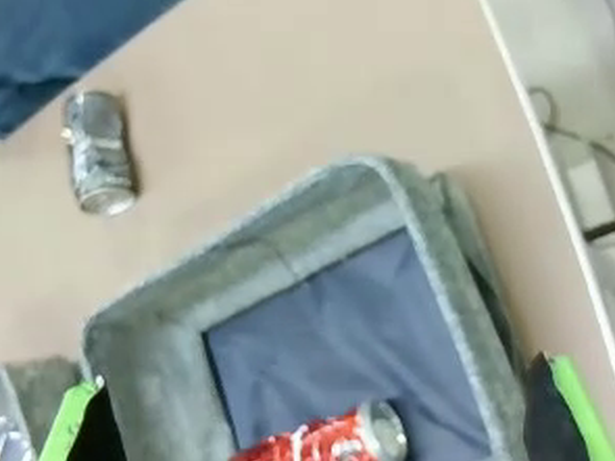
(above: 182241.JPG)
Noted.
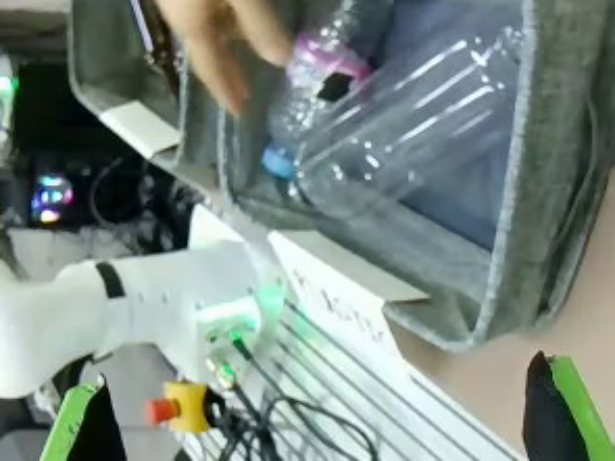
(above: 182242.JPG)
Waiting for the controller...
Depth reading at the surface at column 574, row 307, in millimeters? Maybe 407 mm.
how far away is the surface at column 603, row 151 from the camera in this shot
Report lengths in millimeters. Approximately 368 mm.
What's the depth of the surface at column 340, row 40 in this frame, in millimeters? I'd say 500 mm.
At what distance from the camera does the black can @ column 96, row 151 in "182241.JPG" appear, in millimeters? Depth: 638 mm.
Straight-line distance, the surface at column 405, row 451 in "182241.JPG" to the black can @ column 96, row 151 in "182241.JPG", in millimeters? That's roughly 371 mm.
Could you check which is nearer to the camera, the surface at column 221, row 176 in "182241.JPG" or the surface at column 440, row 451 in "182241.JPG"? That would be the surface at column 440, row 451 in "182241.JPG".
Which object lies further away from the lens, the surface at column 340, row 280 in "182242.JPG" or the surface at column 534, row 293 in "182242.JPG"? My answer is the surface at column 340, row 280 in "182242.JPG".
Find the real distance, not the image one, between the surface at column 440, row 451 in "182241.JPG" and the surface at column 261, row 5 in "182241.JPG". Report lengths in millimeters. Around 372 mm.
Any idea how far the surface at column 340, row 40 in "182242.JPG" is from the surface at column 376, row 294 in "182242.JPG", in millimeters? Roughly 178 mm in a straight line.
